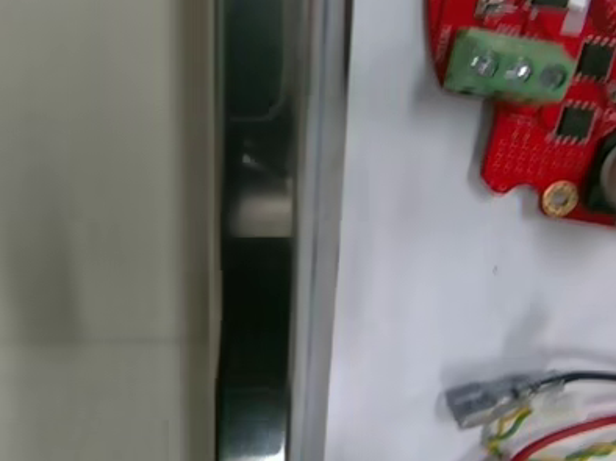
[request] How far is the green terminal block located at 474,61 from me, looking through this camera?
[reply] ~0.105 m
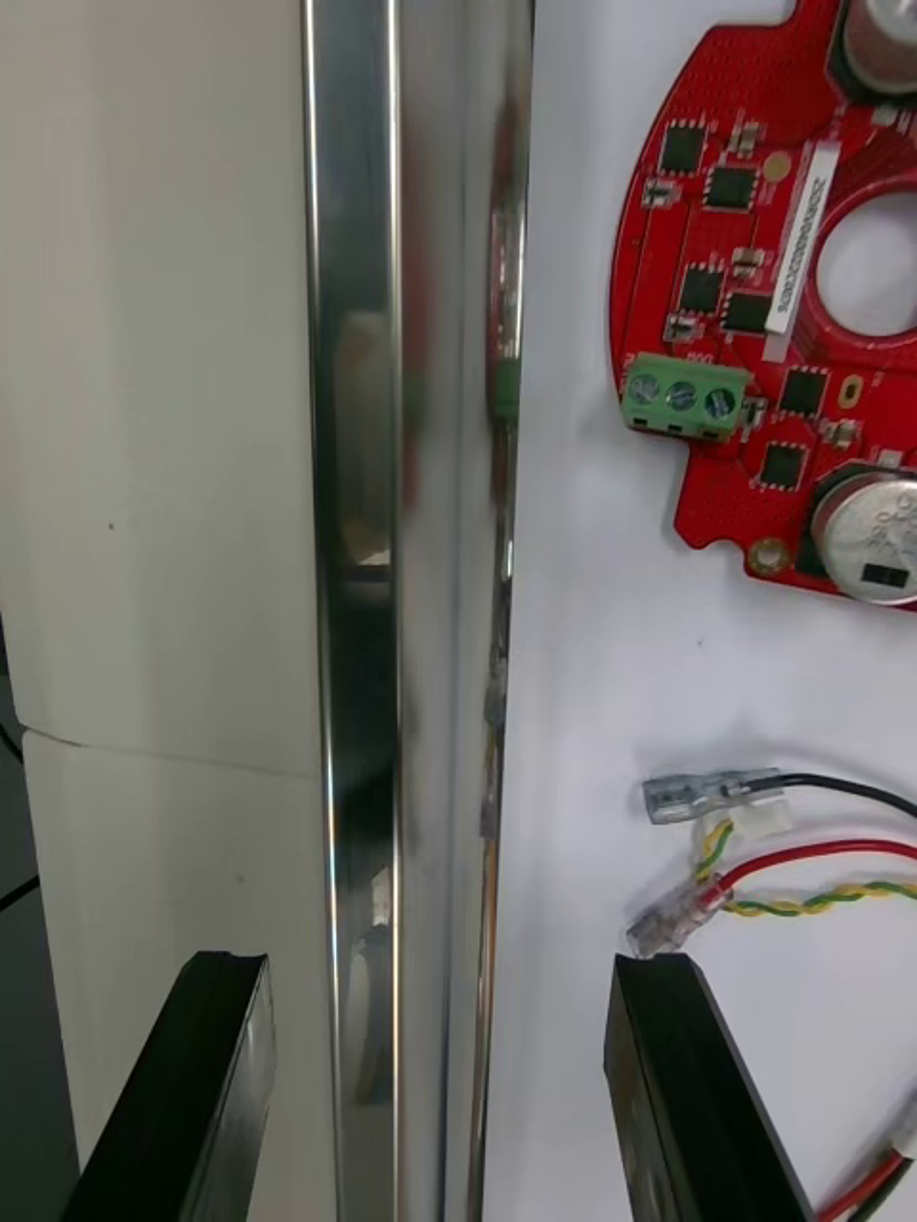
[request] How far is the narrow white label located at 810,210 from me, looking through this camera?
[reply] ~0.101 m
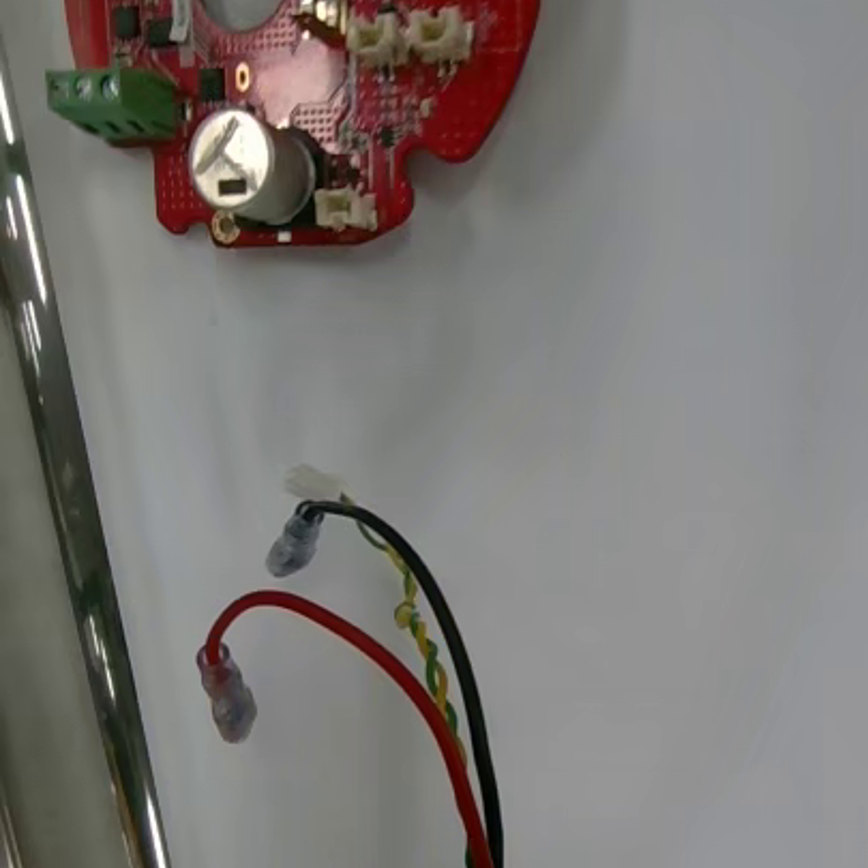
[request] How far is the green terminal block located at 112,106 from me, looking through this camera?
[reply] ~0.141 m
